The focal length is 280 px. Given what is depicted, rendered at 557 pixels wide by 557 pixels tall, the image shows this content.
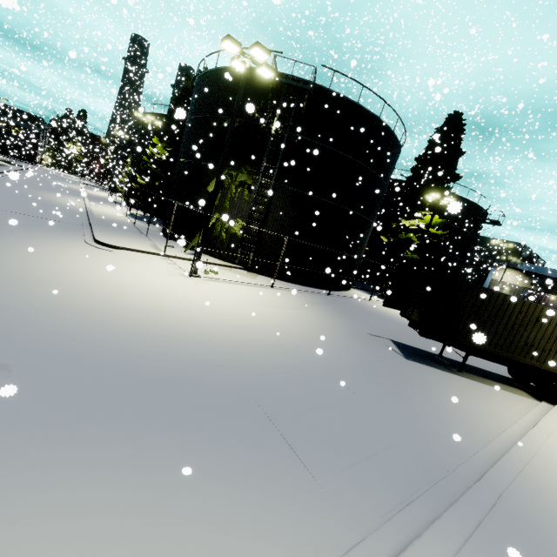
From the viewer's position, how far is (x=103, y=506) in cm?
322

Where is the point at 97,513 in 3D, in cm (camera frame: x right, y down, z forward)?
(-204, 265, 314)

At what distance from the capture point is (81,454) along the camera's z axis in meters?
3.72

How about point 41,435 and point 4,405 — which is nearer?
point 41,435

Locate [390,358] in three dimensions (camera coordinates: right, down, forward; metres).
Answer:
(4.46, 3.17, 11.10)

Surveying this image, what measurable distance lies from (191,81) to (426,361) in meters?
31.8

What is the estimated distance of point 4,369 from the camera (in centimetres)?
472

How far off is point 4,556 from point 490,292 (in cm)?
1386

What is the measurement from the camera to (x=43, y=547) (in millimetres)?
2734

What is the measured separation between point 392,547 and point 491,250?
254ft

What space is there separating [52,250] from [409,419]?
14106mm

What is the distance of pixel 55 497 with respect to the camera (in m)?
3.16

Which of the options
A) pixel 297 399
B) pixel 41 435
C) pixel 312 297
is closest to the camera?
pixel 41 435

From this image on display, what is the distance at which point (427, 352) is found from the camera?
13.4m

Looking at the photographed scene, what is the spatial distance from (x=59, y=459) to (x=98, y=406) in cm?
104

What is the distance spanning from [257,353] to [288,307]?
5.73 metres

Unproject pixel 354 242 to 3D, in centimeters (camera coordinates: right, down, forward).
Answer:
(588, -279, 2152)

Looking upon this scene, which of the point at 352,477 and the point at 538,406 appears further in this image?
the point at 538,406

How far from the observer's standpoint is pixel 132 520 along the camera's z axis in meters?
3.17

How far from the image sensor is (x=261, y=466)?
4.39 metres

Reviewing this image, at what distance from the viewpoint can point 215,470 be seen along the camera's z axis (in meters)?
4.09

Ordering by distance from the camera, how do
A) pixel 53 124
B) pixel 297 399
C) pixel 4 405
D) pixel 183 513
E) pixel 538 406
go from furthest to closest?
pixel 538 406, pixel 53 124, pixel 297 399, pixel 4 405, pixel 183 513

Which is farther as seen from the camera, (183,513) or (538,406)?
(538,406)
